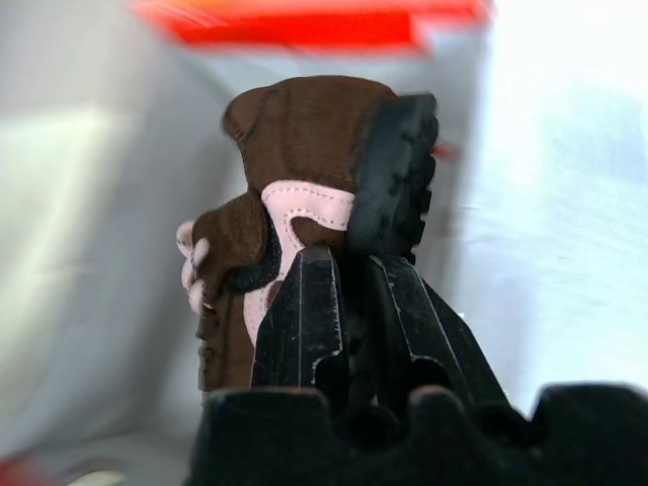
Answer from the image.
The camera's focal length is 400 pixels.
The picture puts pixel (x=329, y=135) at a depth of 0.112 m.
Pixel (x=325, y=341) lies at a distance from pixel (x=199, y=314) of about 0.087 m.
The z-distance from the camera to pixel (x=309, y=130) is 0.114 m.
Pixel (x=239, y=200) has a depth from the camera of 0.128 m.
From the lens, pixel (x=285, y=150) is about 0.115 m away.
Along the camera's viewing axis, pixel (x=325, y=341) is 0.064 m out.
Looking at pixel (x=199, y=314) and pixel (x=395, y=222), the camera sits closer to pixel (x=395, y=222).
